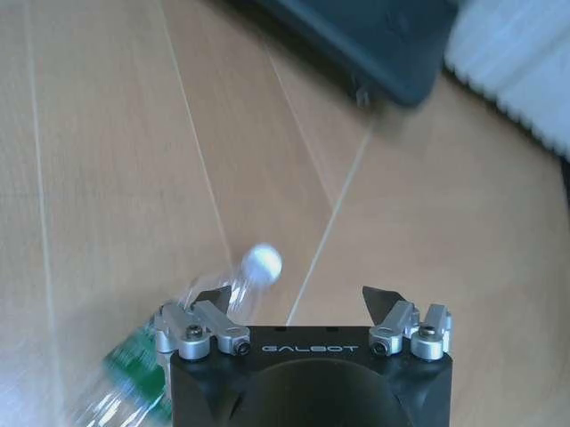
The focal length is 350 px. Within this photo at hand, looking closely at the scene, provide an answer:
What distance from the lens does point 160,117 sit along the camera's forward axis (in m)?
0.357

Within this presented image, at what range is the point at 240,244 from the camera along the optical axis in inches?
13.20

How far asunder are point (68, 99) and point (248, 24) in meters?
0.277

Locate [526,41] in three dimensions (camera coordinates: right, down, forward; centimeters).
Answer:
(41.8, -29.9, 58.5)

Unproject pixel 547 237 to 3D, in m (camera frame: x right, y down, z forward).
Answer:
(0.469, 0.035, 0.605)

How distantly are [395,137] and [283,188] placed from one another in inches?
9.43

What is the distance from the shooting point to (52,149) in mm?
295

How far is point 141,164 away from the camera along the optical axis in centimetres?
32.6

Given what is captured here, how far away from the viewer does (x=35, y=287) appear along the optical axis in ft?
0.816

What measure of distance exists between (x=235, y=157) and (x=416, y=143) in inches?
12.46

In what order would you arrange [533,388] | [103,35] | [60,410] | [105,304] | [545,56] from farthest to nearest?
[545,56] > [533,388] > [103,35] > [105,304] > [60,410]

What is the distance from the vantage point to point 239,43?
462mm

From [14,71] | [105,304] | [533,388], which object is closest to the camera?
[105,304]

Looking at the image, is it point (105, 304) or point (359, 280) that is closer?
point (105, 304)

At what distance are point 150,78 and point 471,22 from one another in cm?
56.0

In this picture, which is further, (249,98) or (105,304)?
(249,98)

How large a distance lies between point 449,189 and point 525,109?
29.6 cm

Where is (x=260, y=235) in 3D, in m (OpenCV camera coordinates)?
(-0.020, 0.018, 0.350)

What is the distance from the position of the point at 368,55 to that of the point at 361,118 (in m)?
0.093

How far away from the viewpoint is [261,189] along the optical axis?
0.375 m

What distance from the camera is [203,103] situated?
0.391 m

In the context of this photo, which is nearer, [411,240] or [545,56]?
[411,240]

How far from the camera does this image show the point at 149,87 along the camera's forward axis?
1.203 ft
